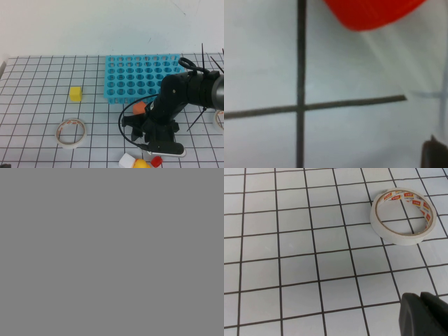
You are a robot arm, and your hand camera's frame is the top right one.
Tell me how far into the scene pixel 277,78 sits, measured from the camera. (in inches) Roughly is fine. That's 5 inches.
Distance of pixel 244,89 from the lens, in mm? I'd say 124 millimetres.
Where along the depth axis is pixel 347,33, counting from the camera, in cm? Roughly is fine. It's about 13 centimetres away.
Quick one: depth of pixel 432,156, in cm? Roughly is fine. Close to 10 centimetres.
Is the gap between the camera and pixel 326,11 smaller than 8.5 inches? Yes
